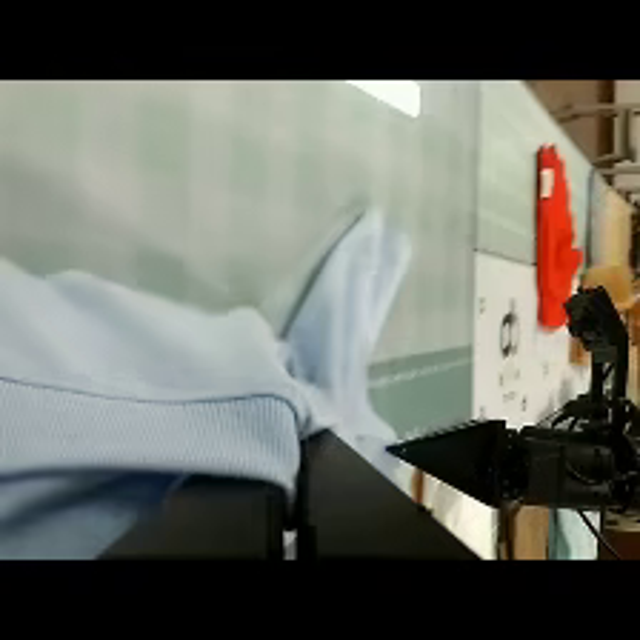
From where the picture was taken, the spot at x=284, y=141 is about 46 cm away.
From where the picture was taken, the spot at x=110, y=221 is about 34 cm away.
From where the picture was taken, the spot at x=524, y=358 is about 103 cm away.
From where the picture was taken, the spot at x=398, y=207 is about 64 cm away.
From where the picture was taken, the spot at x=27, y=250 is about 30 cm away.
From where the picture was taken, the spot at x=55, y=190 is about 31 cm away.
